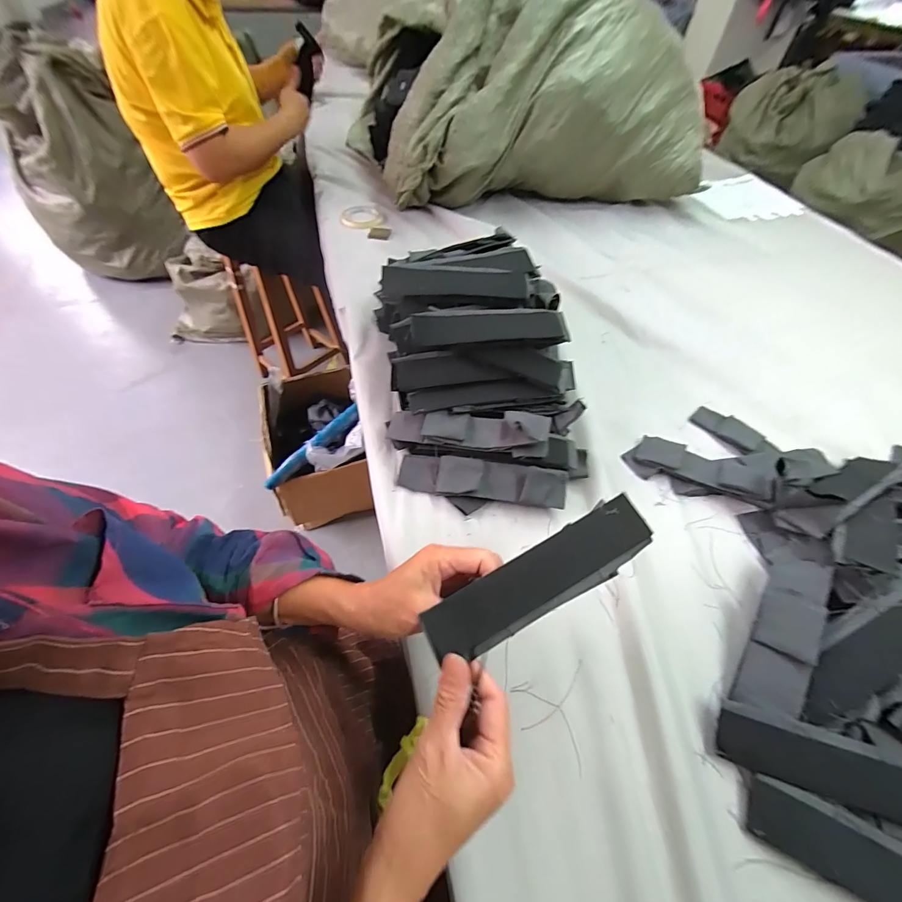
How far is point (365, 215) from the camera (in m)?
0.91
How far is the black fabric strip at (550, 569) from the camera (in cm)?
29.6
